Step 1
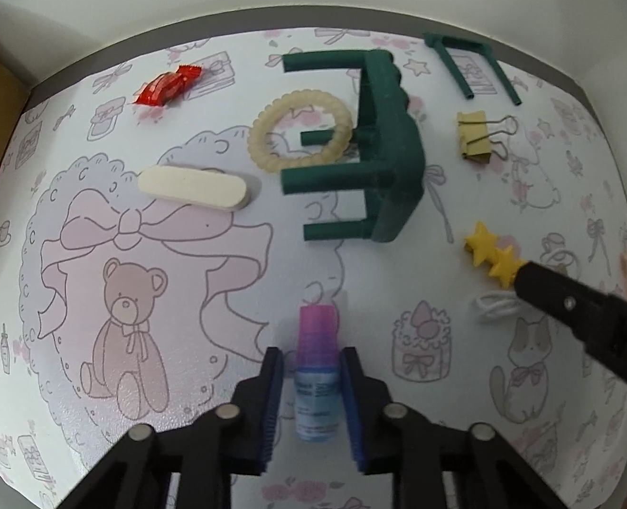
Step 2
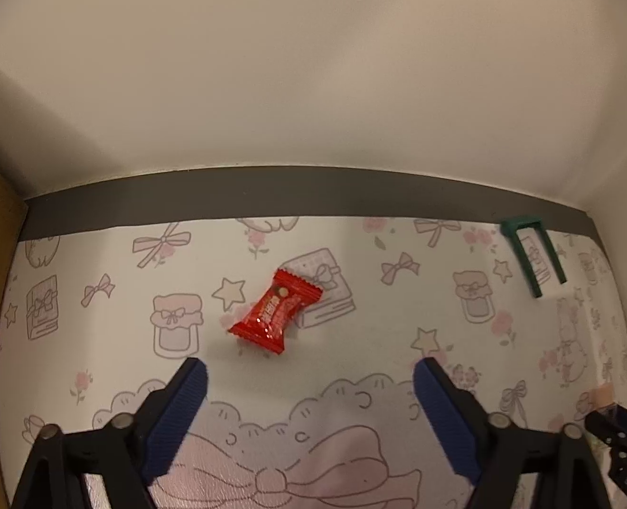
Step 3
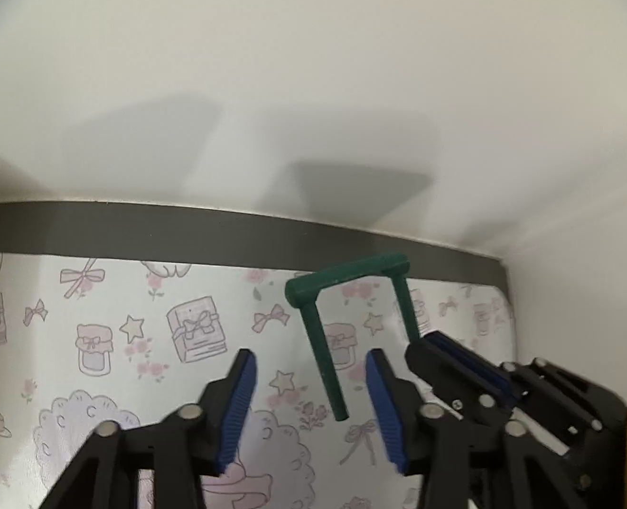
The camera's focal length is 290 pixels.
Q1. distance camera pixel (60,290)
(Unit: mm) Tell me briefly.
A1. I'd estimate 148 mm.

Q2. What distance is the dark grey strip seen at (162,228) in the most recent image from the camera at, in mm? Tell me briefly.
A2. Somewhere near 190 mm.

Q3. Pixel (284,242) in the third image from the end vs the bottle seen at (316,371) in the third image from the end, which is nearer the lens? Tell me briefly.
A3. It's the bottle seen at (316,371) in the third image from the end.

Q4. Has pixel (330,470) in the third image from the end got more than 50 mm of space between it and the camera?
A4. Yes.

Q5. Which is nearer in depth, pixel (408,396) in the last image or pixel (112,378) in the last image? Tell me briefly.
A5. Pixel (408,396) in the last image, I think.

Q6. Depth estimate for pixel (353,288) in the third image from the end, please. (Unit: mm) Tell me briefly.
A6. Somewhere near 127 mm.

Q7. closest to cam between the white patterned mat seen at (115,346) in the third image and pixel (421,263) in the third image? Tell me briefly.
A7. The white patterned mat seen at (115,346) in the third image is nearer.

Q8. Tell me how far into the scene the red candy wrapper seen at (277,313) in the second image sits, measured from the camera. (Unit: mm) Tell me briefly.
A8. The red candy wrapper seen at (277,313) in the second image sits about 140 mm away.

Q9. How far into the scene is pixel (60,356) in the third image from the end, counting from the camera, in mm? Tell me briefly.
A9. About 118 mm.

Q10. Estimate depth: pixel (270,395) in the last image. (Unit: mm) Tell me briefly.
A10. Close to 186 mm.

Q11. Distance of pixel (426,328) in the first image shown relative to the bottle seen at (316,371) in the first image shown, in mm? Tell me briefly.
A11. Straight line: 55 mm.

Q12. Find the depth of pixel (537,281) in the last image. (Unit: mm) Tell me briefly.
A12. I'd say 270 mm.

